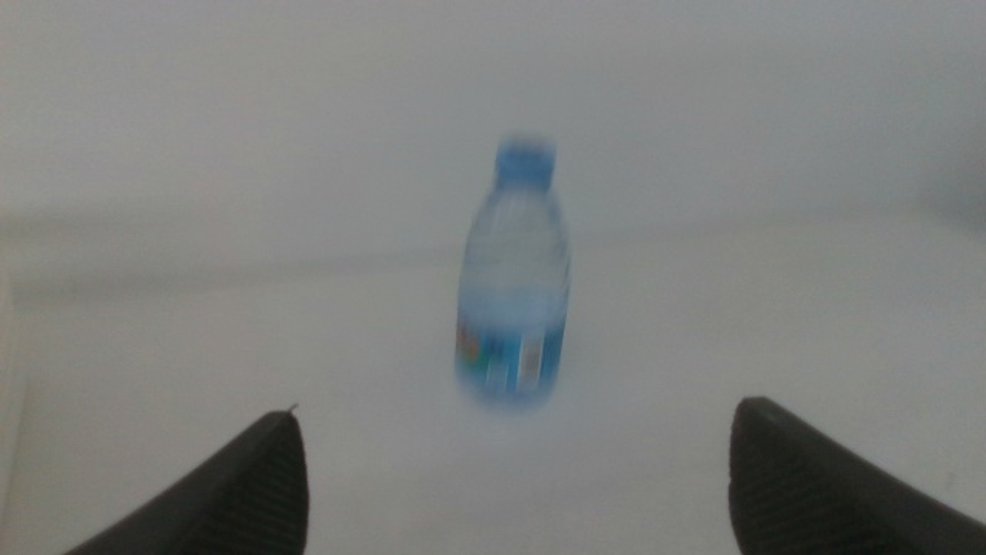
claw tip to the bottle distance (centimetres) = 25.7
